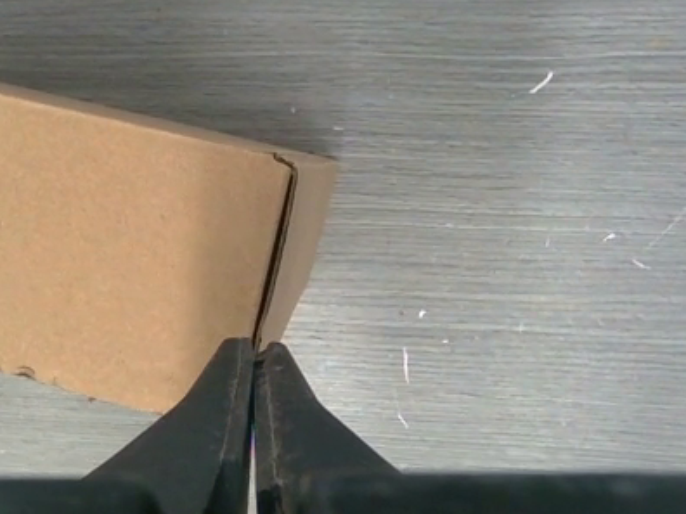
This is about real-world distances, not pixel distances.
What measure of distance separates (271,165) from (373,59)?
19.4 centimetres

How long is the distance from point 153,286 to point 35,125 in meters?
0.042

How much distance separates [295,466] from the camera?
8.2cm

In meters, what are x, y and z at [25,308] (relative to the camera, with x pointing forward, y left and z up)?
(0.155, 0.069, -0.011)

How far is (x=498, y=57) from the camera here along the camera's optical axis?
13.00 inches

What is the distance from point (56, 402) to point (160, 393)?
0.229 meters

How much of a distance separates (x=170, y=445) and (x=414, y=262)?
10.22 inches

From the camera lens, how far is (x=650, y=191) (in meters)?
0.335

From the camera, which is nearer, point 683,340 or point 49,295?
point 49,295

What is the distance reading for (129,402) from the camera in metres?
0.157

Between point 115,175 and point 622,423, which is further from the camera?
point 622,423

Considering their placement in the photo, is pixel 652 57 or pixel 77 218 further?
pixel 652 57

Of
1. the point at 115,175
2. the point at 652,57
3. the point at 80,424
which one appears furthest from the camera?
the point at 80,424

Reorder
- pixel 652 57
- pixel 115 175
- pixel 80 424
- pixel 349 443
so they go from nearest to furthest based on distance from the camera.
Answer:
pixel 349 443, pixel 115 175, pixel 652 57, pixel 80 424

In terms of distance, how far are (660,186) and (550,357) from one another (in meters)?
0.087

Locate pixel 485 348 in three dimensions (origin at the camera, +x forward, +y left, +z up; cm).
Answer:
(34.6, -6.3, -4.2)

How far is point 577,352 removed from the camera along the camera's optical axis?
1.131 ft

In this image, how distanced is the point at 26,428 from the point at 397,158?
0.224m

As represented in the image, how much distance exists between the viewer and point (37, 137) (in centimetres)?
15.1

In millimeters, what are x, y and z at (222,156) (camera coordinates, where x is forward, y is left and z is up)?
(150, 25, 20)

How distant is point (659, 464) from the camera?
0.350 metres

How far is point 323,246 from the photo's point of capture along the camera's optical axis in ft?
1.122

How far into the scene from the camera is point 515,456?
35.2 cm
